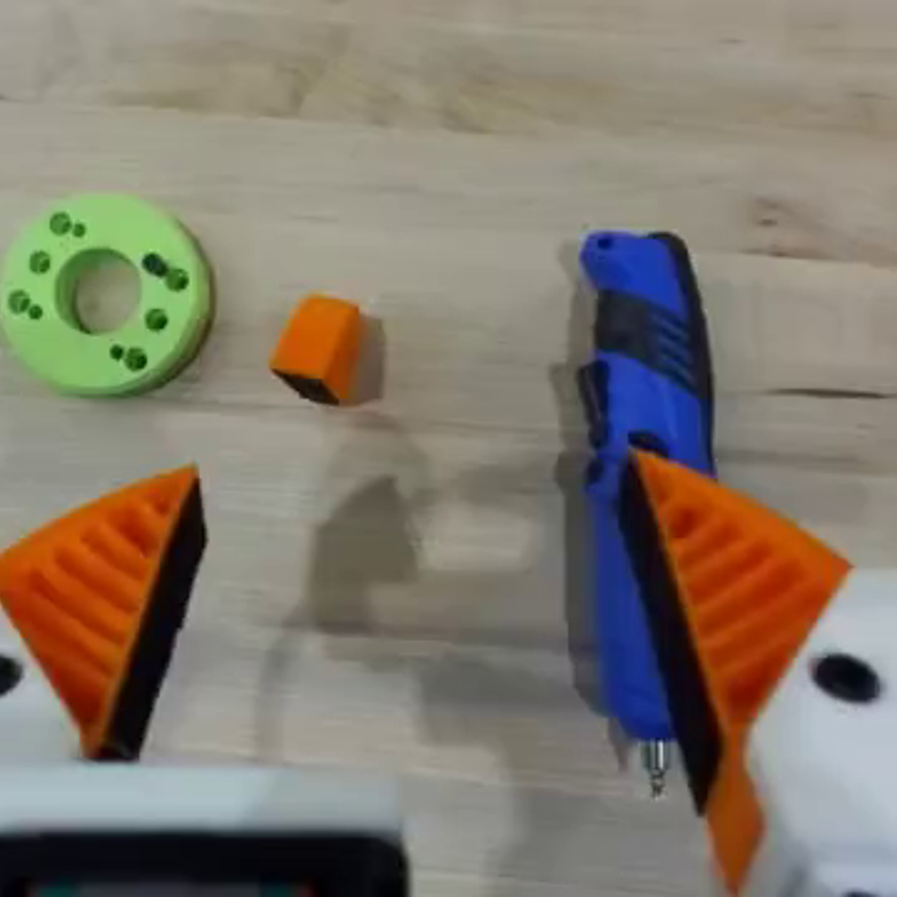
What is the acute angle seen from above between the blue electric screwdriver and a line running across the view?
roughly 90°
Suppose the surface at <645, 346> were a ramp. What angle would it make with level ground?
roughly 10°
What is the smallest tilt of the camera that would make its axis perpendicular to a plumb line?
roughly 86°
